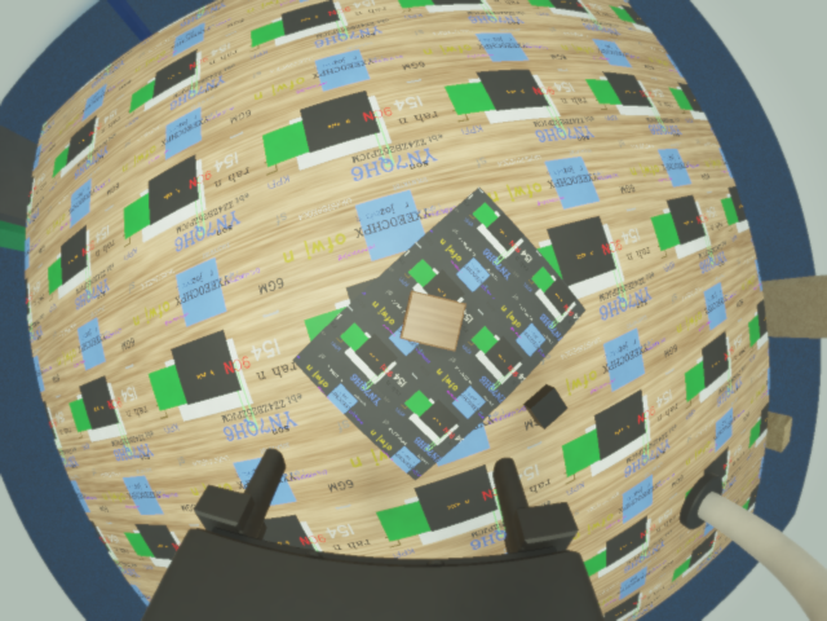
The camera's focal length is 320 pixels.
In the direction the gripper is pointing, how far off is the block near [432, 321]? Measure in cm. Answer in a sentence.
The gripper's remaining advance to be level with the block near [432, 321] is 12.7 centimetres.
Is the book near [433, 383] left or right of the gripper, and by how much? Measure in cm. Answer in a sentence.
The lateral offset of the book near [433, 383] from the gripper fingertips is 2.6 centimetres right.
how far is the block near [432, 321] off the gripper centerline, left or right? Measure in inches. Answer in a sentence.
The left/right displacement of the block near [432, 321] relative to the tool tip is 0.9 inches right.
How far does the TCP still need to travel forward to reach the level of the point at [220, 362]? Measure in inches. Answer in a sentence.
Along the tool axis, the point at [220, 362] sits beyond the tool tip by 5.3 inches.
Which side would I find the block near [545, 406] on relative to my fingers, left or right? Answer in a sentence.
The block near [545, 406] lies to the gripper's right.
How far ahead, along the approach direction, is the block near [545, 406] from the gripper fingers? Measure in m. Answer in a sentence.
The fingertips would draw even with the block near [545, 406] after a forward move of 0.126 metres.
